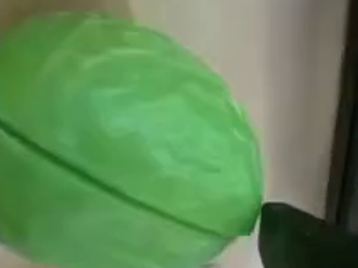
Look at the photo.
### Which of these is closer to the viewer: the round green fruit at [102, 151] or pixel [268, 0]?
The round green fruit at [102, 151].

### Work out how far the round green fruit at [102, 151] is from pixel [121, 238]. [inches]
roughly 0.7 in

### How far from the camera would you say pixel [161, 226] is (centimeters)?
Depth: 9.5 cm.

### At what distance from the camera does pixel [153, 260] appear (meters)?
It's about 0.100 m away.

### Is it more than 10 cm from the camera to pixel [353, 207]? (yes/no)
Yes

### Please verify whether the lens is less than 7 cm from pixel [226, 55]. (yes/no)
No

